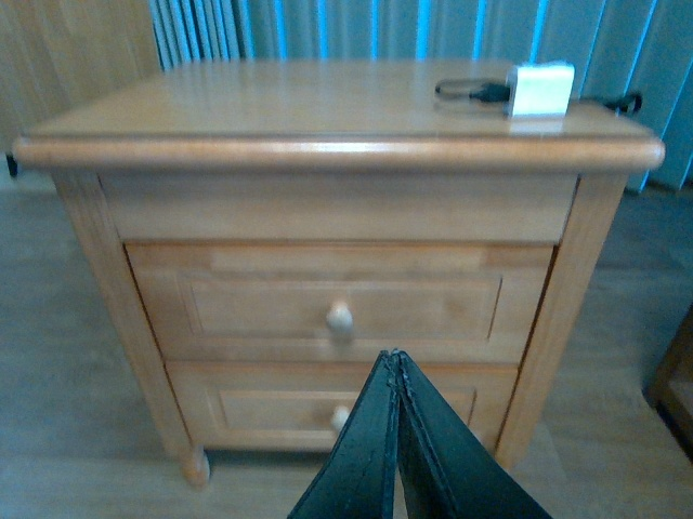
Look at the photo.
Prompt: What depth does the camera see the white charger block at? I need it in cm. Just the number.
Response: 33.4

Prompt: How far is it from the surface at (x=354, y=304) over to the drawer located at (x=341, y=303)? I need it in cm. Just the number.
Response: 1.2

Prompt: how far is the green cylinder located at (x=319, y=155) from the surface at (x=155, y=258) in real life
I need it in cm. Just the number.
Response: not in this picture

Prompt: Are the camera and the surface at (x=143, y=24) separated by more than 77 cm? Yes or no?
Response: yes

